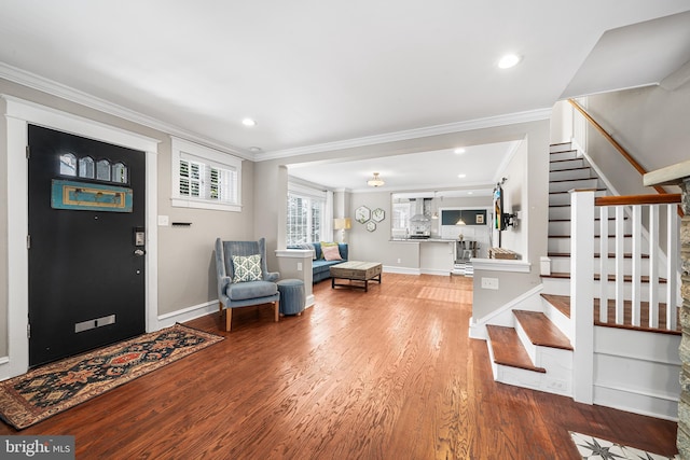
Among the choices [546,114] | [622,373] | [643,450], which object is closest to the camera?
[643,450]

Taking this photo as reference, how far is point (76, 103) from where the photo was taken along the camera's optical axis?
2365 millimetres

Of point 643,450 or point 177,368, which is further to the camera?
point 177,368

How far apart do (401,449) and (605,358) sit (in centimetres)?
156

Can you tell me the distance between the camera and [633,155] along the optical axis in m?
2.67

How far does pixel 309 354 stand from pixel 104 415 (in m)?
1.45

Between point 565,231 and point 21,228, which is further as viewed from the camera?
point 565,231

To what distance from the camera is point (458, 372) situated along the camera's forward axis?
7.11 feet

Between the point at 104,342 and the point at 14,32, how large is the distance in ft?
8.41

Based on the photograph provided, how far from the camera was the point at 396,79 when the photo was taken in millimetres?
2070

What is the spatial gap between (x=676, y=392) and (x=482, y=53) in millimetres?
2517

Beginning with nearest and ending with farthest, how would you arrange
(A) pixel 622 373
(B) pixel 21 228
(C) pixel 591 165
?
(A) pixel 622 373 < (B) pixel 21 228 < (C) pixel 591 165

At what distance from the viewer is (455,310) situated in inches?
151

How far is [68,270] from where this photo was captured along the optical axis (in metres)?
2.32

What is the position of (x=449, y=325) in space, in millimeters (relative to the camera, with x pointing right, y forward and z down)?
(1304, 3217, 1202)

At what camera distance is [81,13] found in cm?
145

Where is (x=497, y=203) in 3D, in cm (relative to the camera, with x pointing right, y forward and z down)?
(217, 364, -38)

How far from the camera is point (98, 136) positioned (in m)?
2.50

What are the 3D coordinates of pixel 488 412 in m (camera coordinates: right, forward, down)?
(0.95, 1.69, 1.20)

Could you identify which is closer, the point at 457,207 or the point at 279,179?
the point at 279,179

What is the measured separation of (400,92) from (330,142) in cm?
148

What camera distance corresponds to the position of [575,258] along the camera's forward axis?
1.83 metres

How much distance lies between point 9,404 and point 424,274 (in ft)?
22.9
